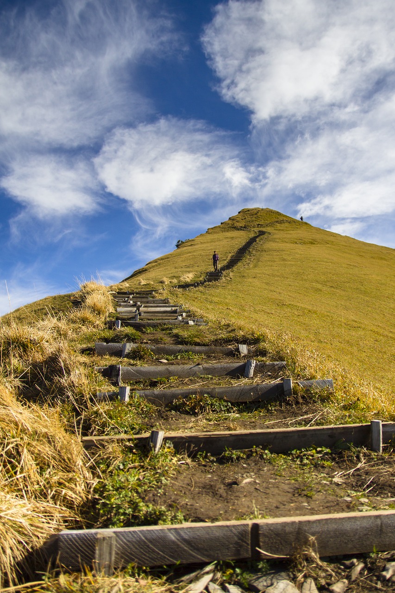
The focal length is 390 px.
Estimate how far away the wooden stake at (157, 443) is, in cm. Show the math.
Endpoints: (158, 430), (154, 453)
Actual size ~ 22.4 cm
Size in pixels = sqrt((158 - 154)**2 + (453 - 430)**2) = 23 px
Distance = focal length * actual size / size in pixels = 390 * 22.4 / 23 = 379.8 cm
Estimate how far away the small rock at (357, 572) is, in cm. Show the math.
Endpoints: (362, 561), (349, 580)
Actual size ~ 14.8 cm
Size in pixels = sqrt((362 - 349)**2 + (580 - 561)**2) = 23 px
Distance = focal length * actual size / size in pixels = 390 * 14.8 / 23 = 251.0 cm
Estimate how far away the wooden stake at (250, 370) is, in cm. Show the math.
Endpoints: (251, 359), (248, 378)
Actual size ~ 28.5 cm
Size in pixels = sqrt((251 - 248)**2 + (378 - 359)**2) = 19 px
Distance = focal length * actual size / size in pixels = 390 * 28.5 / 19 = 585.0 cm
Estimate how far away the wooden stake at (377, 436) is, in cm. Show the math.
Endpoints: (376, 419), (376, 452)
Actual size ~ 33.1 cm
Size in pixels = 452 - 419 = 33 px
Distance = focal length * actual size / size in pixels = 390 * 33.1 / 33 = 391.2 cm
